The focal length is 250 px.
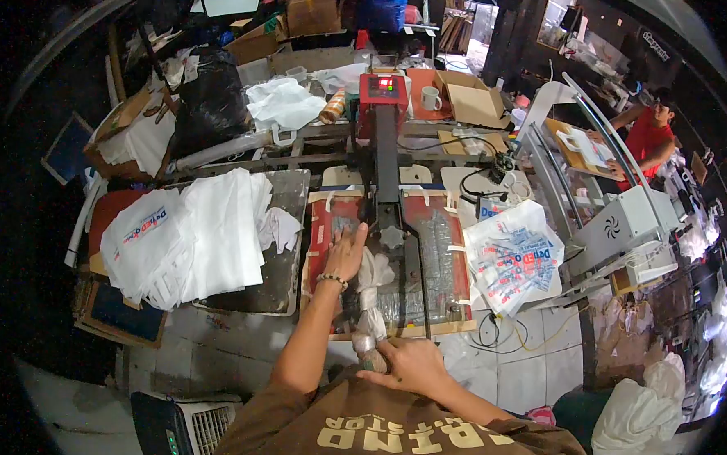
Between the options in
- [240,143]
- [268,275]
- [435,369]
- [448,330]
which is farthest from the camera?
[240,143]

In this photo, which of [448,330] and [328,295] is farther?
[448,330]

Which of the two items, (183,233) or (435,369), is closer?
(435,369)

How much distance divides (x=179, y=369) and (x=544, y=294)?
2.052 metres

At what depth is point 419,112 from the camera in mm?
1065

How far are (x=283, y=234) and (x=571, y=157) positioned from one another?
1.409 meters

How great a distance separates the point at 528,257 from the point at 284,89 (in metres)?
1.315

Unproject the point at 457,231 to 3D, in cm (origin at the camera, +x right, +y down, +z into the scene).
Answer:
(24.1, 1.0, 61.5)

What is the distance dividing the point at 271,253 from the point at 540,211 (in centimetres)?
96.9

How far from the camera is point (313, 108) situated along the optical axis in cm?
106.7

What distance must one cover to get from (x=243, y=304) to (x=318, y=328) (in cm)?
46.1

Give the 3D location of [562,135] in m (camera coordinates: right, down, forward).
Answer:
(1.102, -0.513, 1.009)

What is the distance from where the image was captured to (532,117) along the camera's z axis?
3.413 feet

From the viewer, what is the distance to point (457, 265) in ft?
1.899

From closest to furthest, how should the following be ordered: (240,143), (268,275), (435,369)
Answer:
(435,369) < (268,275) < (240,143)

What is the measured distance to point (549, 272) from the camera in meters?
0.669

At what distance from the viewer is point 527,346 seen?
119.0 centimetres

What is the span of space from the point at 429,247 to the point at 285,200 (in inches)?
21.19

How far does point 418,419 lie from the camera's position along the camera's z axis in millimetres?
281

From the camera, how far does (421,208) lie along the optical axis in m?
0.644

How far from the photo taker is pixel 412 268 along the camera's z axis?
566mm

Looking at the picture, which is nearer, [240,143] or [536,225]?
[536,225]

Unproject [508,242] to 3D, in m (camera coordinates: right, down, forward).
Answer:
(0.485, 0.051, 0.744)
